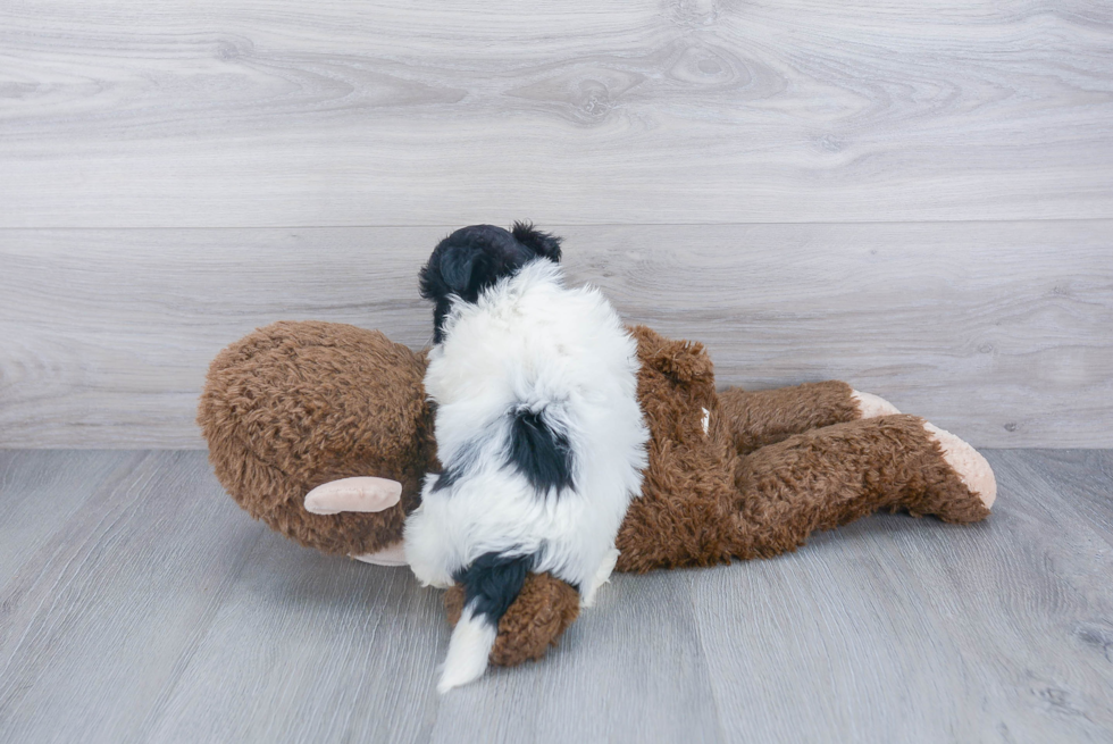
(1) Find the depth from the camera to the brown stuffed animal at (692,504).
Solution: It's 71.4 cm away.
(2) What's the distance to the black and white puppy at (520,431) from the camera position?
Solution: The camera is 64.4 cm from the black and white puppy at (520,431).
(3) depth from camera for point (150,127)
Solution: About 81.9 cm from the camera.
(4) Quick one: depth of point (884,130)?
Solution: Around 80.1 cm.
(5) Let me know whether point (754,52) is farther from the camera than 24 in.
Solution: yes
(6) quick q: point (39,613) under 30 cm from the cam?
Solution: no
